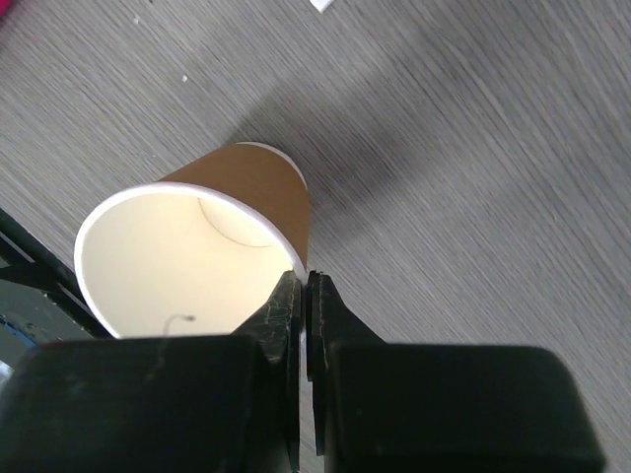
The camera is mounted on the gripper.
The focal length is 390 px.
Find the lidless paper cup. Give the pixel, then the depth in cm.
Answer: (187, 255), 18.9 cm
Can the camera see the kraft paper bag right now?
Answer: no
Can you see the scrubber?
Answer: no
